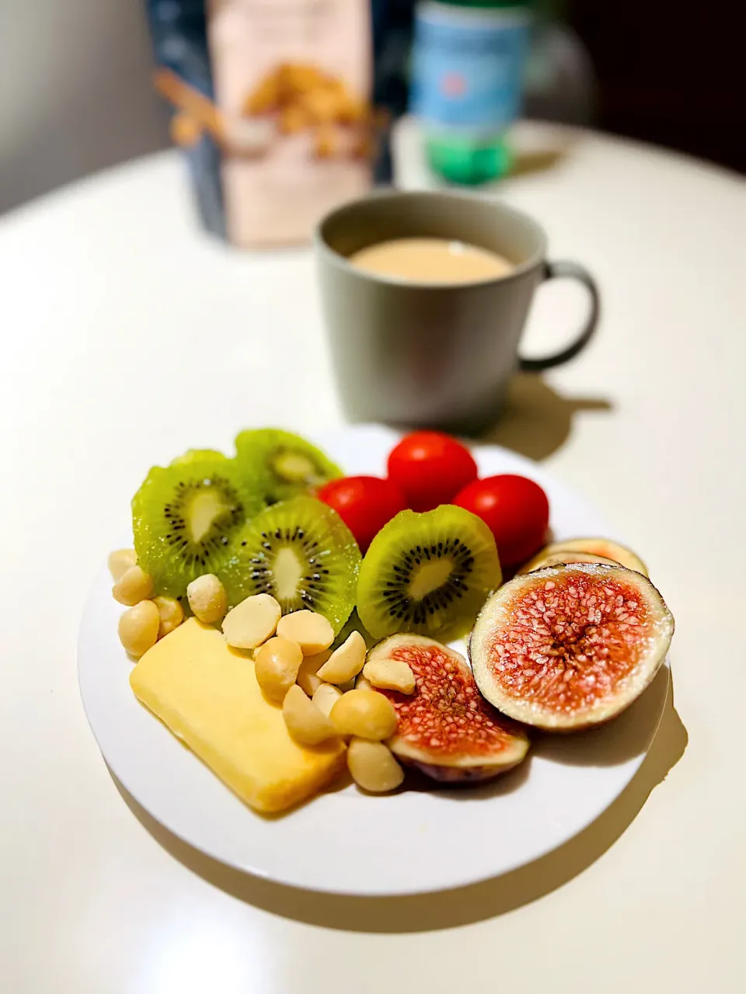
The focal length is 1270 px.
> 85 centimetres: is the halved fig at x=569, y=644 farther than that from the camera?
No.
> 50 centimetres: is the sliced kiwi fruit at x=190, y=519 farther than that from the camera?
No.
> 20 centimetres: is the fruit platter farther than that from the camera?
Yes.
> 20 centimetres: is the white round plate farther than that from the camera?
Yes.
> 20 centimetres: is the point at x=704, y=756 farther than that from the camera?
Yes.
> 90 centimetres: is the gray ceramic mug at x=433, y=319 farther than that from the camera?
No.
